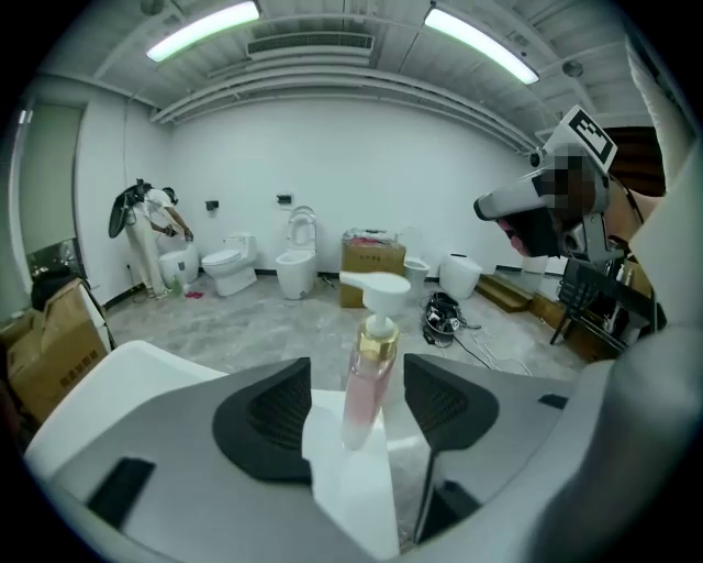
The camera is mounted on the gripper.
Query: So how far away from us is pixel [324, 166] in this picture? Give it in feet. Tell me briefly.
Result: About 6.0 feet from the camera.
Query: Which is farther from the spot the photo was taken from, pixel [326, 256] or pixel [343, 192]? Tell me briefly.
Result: Pixel [326, 256], by depth.
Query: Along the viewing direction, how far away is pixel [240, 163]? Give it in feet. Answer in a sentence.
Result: Its depth is about 5.5 feet.
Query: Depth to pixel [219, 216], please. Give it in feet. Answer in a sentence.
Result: Pixel [219, 216] sits about 6.3 feet away.
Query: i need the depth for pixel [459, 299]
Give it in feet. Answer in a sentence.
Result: It's 6.5 feet away.
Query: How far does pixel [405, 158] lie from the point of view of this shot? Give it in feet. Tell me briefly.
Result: 6.0 feet from the camera.
